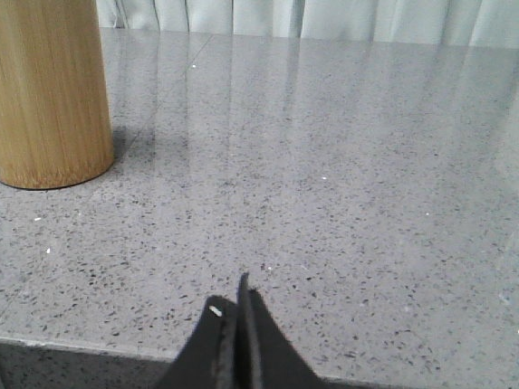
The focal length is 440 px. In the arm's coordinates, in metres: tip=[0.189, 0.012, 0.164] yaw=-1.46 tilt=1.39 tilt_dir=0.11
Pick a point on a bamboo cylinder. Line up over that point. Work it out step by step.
Bamboo cylinder: at (34, 89)
Where the gripper would land: below the picture
Gap right in the picture ≈ -0.111 m
Gap up in the picture ≈ 0.168 m
Picture right, in the arm's axes = (cos(yaw), sin(yaw)) = (cos(-1.46), sin(-1.46)) = (0.111, -0.994)
Picture up, in the arm's axes = (-sin(yaw), cos(yaw)) = (0.994, 0.111)
Move = gap right × picture right + gap up × picture up = -0.111 × (0.111, -0.994) + 0.168 × (0.994, 0.111) = (0.155, 0.129) m
New position = tip + move = (0.189, 0.012) + (0.155, 0.129) = (0.344, 0.141) m
Length of the move = √(0.155² + 0.129²) = 0.202 m
Lined up before the move (within 0.02 m)? 0.202 ≥ 0.02, so no
